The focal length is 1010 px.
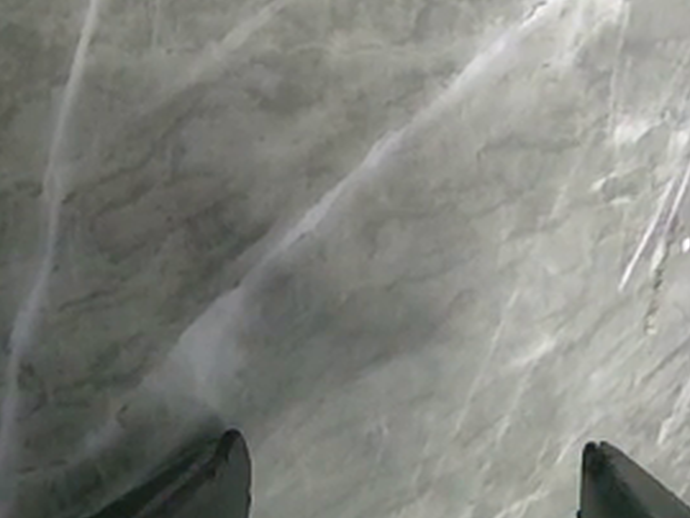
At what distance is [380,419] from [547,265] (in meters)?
0.044

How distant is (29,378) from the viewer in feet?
0.412

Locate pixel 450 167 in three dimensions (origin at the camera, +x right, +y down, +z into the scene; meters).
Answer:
(0.017, -0.014, 0.159)

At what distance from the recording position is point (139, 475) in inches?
5.62

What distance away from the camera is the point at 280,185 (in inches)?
5.46

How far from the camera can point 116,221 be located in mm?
125

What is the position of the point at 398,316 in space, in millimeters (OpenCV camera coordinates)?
(9, 10, 165)

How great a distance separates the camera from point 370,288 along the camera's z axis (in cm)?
15.8

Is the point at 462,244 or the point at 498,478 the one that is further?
the point at 498,478

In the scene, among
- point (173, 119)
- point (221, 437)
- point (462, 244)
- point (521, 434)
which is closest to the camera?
point (173, 119)

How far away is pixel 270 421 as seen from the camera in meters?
0.155

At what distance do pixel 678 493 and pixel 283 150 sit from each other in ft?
0.609

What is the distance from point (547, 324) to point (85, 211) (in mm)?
102

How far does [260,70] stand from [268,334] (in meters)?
0.039

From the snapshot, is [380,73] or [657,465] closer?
[380,73]

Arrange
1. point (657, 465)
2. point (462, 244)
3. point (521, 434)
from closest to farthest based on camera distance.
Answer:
point (462, 244)
point (521, 434)
point (657, 465)

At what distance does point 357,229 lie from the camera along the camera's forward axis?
0.151 meters

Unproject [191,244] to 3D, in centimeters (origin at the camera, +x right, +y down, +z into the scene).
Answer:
(-2.0, -0.2, 13.3)

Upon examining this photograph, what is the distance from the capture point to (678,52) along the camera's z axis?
0.610 feet

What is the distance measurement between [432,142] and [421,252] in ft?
0.061

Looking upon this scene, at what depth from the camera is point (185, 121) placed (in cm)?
12.6

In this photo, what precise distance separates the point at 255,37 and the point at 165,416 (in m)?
0.053

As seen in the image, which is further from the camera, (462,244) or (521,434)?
(521,434)
